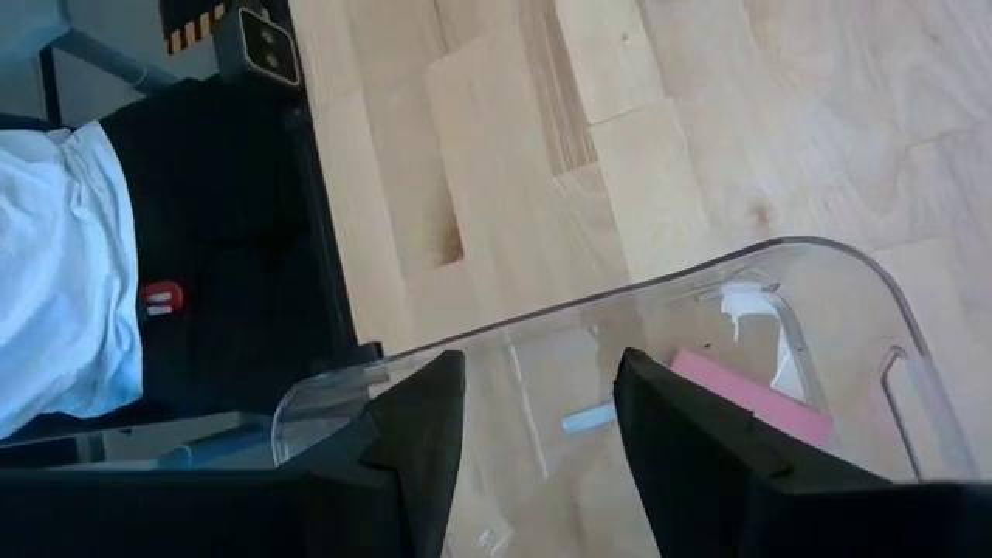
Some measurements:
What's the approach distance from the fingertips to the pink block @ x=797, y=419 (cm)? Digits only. 12
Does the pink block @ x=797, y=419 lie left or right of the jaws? right
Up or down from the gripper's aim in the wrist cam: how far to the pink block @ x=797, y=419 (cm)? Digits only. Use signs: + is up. -10
